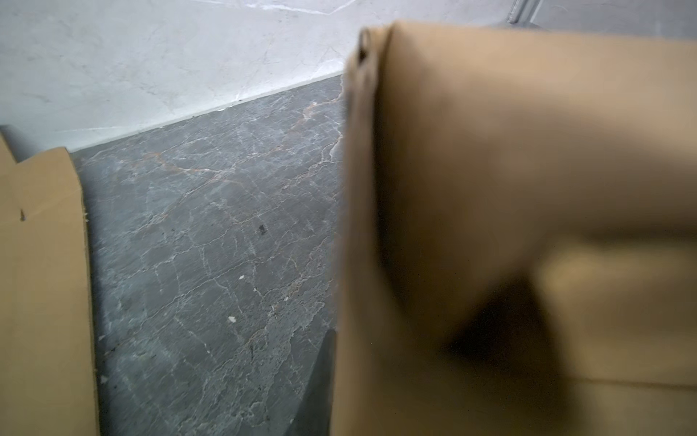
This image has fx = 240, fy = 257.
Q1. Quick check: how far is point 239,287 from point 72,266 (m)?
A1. 0.119m

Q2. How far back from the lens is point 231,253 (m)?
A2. 0.188m

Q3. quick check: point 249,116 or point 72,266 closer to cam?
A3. Point 72,266

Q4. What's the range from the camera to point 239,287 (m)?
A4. 0.174m

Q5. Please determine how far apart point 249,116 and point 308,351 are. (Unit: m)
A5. 0.239m

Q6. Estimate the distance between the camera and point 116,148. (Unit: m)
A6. 0.245m

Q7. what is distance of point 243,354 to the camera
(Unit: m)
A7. 0.151m

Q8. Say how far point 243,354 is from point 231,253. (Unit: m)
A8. 0.068m

